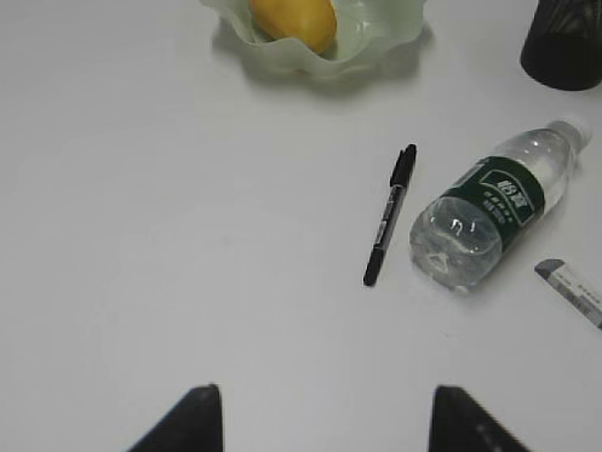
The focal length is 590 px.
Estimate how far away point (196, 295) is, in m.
0.404
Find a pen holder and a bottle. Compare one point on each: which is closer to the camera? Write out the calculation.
Pen holder: at (575, 35), depth: about 50.2 cm
Bottle: at (465, 230), depth: about 37.9 cm
Comparison: 37.9 < 50.2
Closer to the camera: bottle
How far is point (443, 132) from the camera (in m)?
0.502
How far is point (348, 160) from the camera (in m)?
0.482
